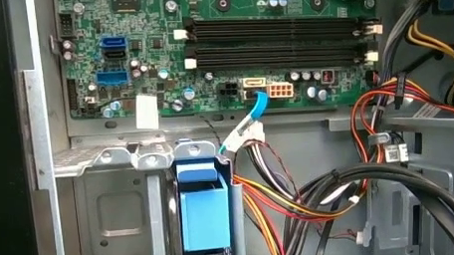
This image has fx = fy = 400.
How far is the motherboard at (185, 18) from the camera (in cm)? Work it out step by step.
Real size ≈ 24.5 cm
Edges: (58, 23), (375, 13)
Size in pixels = √((375 − 58)² + (23 − 13)²) = 317 px
Depth = focal length × real size ÷ size in pixels = 400 × 24.5 ÷ 317 = 30.9 cm
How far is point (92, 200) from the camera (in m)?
0.318
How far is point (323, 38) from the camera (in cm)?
30.9
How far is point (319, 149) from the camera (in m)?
0.340
